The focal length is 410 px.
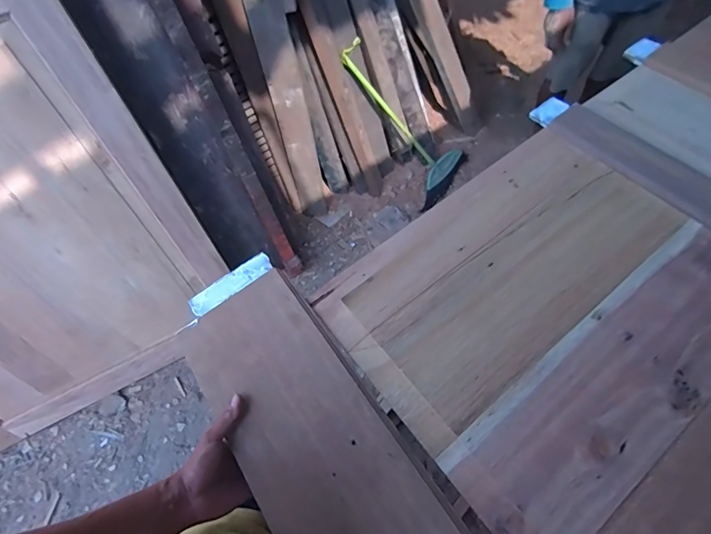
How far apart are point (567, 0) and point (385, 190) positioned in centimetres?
88.9

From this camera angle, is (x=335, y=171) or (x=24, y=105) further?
(x=335, y=171)

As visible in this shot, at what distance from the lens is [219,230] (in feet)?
4.646

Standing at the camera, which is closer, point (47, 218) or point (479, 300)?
point (479, 300)

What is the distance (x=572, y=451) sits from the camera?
52.2cm

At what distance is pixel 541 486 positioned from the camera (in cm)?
50.8

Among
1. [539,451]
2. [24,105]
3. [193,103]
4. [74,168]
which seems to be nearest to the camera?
[539,451]

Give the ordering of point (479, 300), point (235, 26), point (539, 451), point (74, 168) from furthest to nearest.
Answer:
1. point (235, 26)
2. point (74, 168)
3. point (479, 300)
4. point (539, 451)

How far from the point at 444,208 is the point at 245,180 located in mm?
810

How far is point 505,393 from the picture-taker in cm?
56.5

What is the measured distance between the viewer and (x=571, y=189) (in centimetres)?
73.1

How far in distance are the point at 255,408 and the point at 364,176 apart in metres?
1.382

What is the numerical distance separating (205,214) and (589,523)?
50.54 inches

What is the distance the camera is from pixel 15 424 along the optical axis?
134.0 cm

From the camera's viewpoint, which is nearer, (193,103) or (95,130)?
(95,130)

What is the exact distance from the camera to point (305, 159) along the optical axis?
1.575m

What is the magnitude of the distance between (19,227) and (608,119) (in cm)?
141.0

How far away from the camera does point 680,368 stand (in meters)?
0.568

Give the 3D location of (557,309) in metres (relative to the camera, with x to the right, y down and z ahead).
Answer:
(0.309, 0.065, 0.620)

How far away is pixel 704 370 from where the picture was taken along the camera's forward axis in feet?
1.852

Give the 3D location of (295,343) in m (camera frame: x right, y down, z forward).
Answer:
(-0.090, 0.116, 0.613)

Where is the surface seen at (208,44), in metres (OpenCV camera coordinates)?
(-0.401, -0.608, 1.107)

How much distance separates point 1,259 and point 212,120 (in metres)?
0.668
